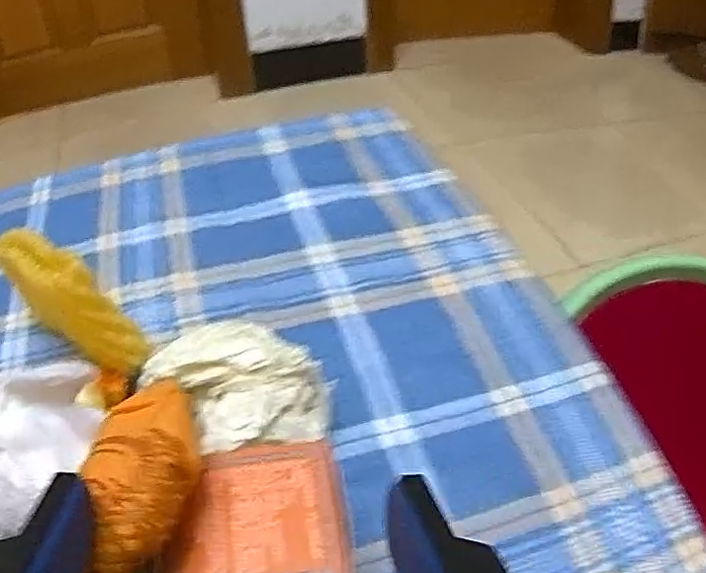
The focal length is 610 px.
Find the distance between pixel <211, 209> and the camera. (in inches) Write numbers in words. Answer: Thirteen inches
Find the distance between pixel <366, 405> and the camera. (in inches) Write numbers in words. Answer: Nine inches
Give me the depth of pixel <599, 215>. (in inches) Write numbers in words. Answer: Fifty-one inches
I need to know: is pixel <351, 142> nearer the camera than pixel <603, 227> is? Yes or no? Answer: Yes
I want to know how far pixel <237, 358> is from the camera. (in inches) Write numbers in words. Answer: Eight inches
At what distance from the camera does pixel <665, 146> appear, in inches? Write numbers in words. Answer: Sixty-one inches
What distance separates pixel <351, 142> from pixel <599, 215>, in inches? Write numbers in words. Answer: Forty-two inches
